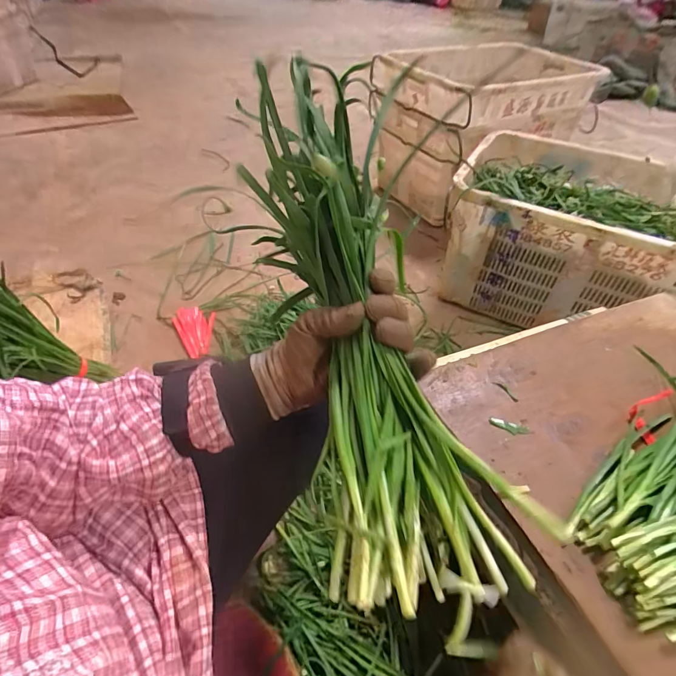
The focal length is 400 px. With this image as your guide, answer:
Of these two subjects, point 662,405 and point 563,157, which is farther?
point 563,157

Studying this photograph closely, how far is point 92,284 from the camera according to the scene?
1120mm

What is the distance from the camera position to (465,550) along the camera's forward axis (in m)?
0.251

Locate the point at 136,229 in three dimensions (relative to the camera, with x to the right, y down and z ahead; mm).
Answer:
(-635, -342, 1273)

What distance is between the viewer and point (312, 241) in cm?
34.2

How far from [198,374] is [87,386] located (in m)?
0.091

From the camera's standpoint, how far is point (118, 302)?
3.670ft

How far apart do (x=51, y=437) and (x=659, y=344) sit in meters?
0.693

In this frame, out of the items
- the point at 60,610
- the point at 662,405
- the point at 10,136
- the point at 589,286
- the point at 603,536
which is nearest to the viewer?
the point at 60,610

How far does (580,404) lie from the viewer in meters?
0.474

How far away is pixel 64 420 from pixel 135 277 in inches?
38.87

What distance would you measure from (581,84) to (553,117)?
4.36 inches

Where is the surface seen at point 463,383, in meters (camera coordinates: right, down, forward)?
(0.155, 0.057, 0.498)

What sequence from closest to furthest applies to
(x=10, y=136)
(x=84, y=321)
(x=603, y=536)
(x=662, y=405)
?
(x=603, y=536) → (x=662, y=405) → (x=84, y=321) → (x=10, y=136)

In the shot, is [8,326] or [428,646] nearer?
[428,646]

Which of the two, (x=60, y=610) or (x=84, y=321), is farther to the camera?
(x=84, y=321)

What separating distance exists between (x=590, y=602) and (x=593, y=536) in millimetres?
51

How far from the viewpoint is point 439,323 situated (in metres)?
1.096

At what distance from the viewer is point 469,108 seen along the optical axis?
1.165 meters

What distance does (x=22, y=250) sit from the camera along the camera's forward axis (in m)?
1.235

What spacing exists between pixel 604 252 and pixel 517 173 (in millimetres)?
322

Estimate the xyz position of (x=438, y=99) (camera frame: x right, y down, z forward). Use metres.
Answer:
(0.298, -0.707, 1.197)

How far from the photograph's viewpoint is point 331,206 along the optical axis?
1.050ft
